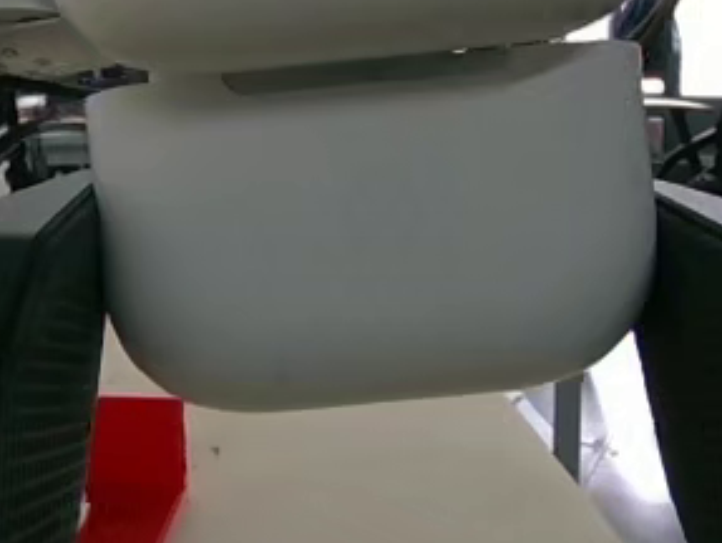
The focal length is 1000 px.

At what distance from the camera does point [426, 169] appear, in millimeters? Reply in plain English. Point [426, 169] appears at a camera distance of 86 millimetres.
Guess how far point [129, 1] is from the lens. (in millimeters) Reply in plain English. The estimated depth of point [129, 1] from the camera is 77 millimetres.
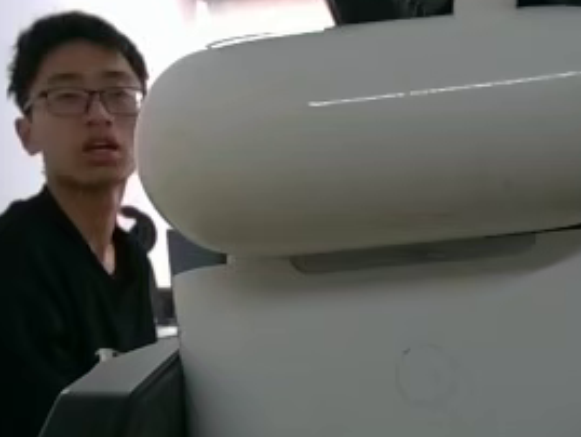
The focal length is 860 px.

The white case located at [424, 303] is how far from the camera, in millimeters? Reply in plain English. The photo places the white case located at [424, 303] at a depth of 84 millimetres.
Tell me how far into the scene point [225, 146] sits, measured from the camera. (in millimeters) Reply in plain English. From where the picture was taken, point [225, 146] is about 78 millimetres away.
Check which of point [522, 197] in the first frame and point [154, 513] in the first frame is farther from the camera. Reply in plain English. Comparing point [154, 513] in the first frame and point [522, 197] in the first frame, the more distant object is point [154, 513] in the first frame.
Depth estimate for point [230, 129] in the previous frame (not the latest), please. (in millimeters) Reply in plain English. By my estimate, point [230, 129] in the previous frame (not the latest) is 85 millimetres from the camera.
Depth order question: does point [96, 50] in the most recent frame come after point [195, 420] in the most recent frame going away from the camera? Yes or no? Yes
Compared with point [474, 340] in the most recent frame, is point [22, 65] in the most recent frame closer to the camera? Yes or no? No
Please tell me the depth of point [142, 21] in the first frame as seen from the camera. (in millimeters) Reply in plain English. Point [142, 21] in the first frame is at a depth of 78 millimetres.
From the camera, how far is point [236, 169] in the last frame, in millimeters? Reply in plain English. The scene depth at point [236, 169] in the last frame is 78 millimetres.
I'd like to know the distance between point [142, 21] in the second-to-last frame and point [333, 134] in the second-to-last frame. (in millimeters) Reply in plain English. The distance from point [142, 21] in the second-to-last frame to point [333, 134] in the second-to-last frame is 19 millimetres.
